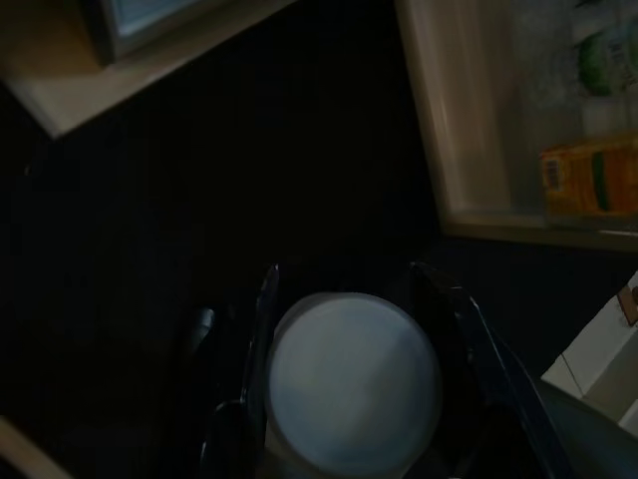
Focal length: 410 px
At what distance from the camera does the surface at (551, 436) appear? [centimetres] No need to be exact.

roughly 6 centimetres

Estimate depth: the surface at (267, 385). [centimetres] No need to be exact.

roughly 8 centimetres

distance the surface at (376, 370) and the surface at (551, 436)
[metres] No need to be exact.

roughly 0.03 metres

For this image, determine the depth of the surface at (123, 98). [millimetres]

roughly 470 millimetres

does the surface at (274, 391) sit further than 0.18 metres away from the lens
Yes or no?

no

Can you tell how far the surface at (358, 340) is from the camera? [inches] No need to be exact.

roughly 3 inches

